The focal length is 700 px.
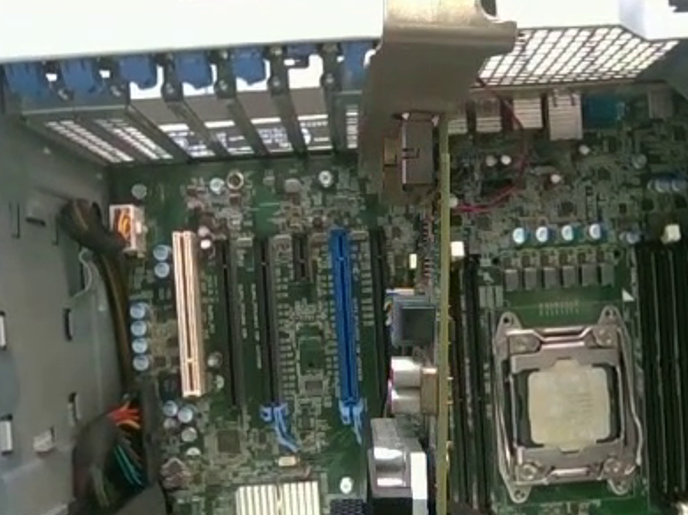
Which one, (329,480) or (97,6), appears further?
(329,480)

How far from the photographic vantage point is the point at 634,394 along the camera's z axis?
0.365 metres

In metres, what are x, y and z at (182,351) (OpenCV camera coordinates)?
(-0.084, 0.050, 0.364)

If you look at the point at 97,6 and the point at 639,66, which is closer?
the point at 97,6

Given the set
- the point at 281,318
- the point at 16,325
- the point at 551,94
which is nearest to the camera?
the point at 16,325

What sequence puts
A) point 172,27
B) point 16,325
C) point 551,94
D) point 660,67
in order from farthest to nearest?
point 551,94 → point 660,67 → point 16,325 → point 172,27

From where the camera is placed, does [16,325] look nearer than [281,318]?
Yes

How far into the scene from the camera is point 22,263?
0.280 m

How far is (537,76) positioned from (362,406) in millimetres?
188

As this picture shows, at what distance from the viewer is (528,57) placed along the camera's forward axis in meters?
0.303

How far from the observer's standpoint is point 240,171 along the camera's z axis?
0.380 meters

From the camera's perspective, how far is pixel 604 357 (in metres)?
0.365

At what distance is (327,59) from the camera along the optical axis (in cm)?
26.9

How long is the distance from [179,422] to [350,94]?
0.199m

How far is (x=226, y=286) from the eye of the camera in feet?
1.231

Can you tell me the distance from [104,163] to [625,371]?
0.296 meters

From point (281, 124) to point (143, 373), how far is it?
15.4cm

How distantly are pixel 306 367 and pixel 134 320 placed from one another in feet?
0.310

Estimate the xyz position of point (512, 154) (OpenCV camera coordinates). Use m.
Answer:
(0.091, -0.055, 0.375)

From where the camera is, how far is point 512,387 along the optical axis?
0.365 metres

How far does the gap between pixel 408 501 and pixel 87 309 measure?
0.257 m

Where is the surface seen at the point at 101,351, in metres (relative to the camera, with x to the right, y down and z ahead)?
(-0.122, 0.048, 0.352)

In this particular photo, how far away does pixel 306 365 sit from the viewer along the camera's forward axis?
372 millimetres
